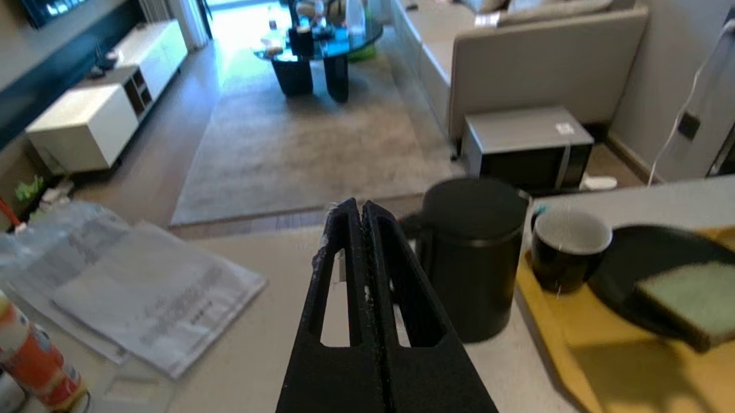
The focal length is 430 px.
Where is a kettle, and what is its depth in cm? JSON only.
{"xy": [464, 230], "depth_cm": 47.1}
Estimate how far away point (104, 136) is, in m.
2.502
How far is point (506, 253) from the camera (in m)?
0.481
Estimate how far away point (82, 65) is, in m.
2.968
